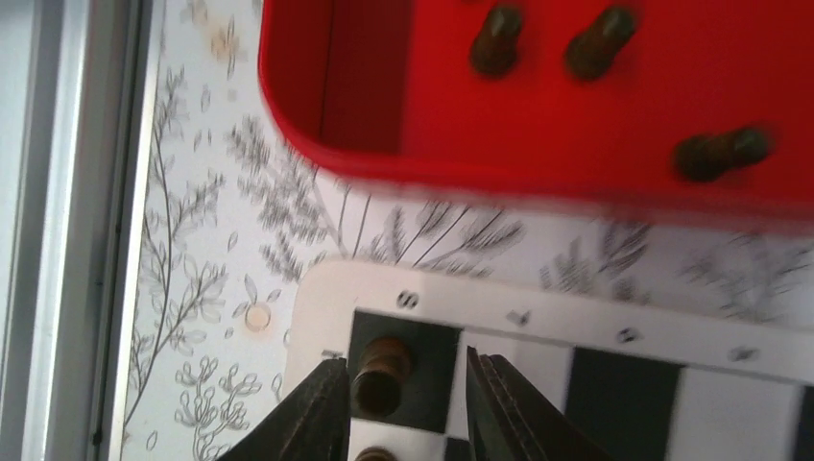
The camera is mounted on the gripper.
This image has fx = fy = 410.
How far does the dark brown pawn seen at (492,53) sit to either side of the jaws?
Roughly 2cm right.
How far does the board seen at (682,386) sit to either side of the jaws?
Roughly 9cm right.
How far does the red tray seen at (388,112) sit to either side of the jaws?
Roughly 1cm left.
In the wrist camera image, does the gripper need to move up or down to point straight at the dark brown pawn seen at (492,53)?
The gripper should go up.
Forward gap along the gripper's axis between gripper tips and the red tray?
Estimated 7cm.
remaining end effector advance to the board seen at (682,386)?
3cm ahead.
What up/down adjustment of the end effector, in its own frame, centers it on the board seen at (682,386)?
Go 3cm down.
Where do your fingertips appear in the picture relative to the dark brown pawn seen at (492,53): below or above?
In the picture, the fingertips are below the dark brown pawn seen at (492,53).
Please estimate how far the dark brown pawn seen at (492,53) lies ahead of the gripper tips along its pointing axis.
Roughly 6cm ahead of the tips.
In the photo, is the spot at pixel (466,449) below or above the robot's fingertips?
The spot at pixel (466,449) appears below the robot's fingertips in the photo.
